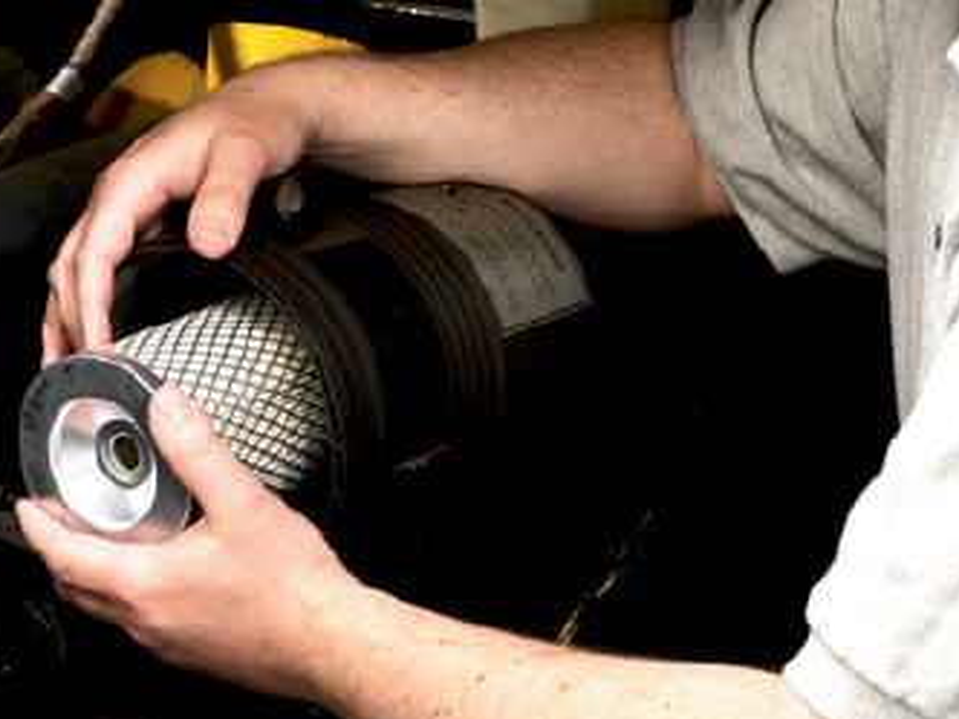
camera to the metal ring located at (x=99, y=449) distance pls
About 1028 millimetres
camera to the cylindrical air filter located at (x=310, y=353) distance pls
About 1032 millimetres
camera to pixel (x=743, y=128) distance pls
About 1249 millimetres
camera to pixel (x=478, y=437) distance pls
About 1108 millimetres
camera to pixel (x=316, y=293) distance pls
About 1037 millimetres
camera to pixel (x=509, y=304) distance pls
About 1107 millimetres
